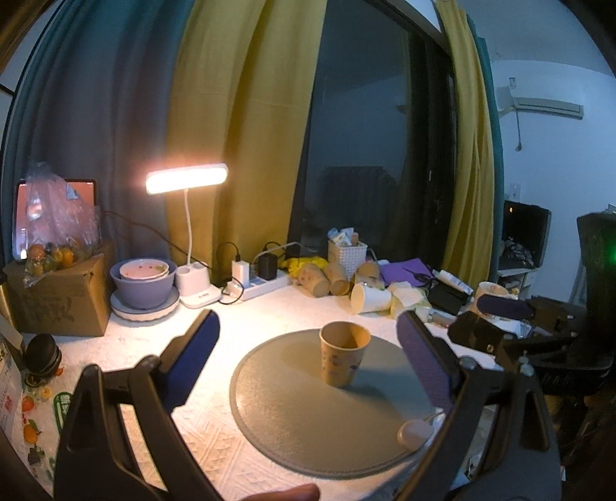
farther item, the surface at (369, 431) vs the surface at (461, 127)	The surface at (461, 127)
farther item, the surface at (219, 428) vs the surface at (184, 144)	The surface at (184, 144)
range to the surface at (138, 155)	0.371 meters
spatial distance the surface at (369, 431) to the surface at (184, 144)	0.570 meters
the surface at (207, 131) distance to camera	0.402 meters
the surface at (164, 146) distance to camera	0.384 meters
